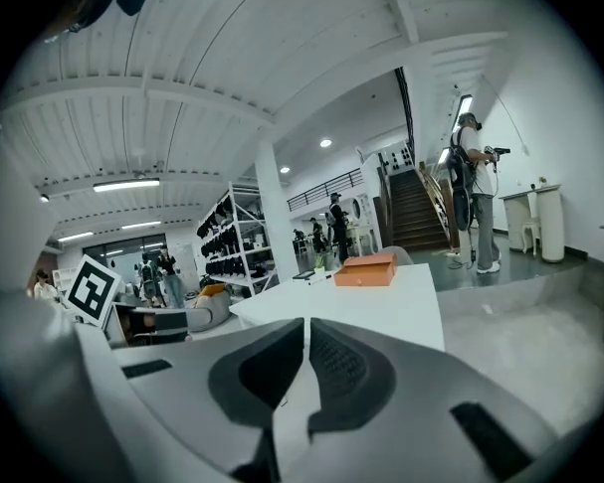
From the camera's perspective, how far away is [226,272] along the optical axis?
2256mm

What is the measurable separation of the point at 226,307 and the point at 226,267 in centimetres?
74.8

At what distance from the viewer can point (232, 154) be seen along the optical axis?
102.97 inches

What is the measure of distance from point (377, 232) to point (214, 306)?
350.2 centimetres

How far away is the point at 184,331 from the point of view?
14.3 centimetres

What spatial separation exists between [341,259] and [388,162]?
280.14 inches

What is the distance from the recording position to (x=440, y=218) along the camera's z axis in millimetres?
2841

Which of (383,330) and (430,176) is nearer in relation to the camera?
(383,330)

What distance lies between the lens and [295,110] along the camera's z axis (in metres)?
1.71

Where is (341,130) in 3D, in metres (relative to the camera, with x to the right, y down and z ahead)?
(1.874, -5.326, 6.151)

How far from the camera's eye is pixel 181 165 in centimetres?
235.2

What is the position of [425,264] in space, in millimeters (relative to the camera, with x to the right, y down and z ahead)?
(617, 115, 620)

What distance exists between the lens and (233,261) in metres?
2.08

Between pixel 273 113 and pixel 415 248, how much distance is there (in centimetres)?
375.2

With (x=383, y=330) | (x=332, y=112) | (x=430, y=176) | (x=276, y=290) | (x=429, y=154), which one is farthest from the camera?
(x=332, y=112)

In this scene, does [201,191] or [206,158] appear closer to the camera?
[206,158]

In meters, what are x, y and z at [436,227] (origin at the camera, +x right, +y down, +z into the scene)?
(3.171, -0.360, 2.835)

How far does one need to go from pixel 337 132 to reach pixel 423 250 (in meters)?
6.64

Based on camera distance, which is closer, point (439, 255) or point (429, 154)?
point (439, 255)

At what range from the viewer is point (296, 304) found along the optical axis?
576 millimetres

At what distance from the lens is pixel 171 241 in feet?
15.96

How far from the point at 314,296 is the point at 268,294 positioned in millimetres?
296

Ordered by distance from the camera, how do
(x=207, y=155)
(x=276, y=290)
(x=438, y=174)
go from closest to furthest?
(x=276, y=290), (x=207, y=155), (x=438, y=174)
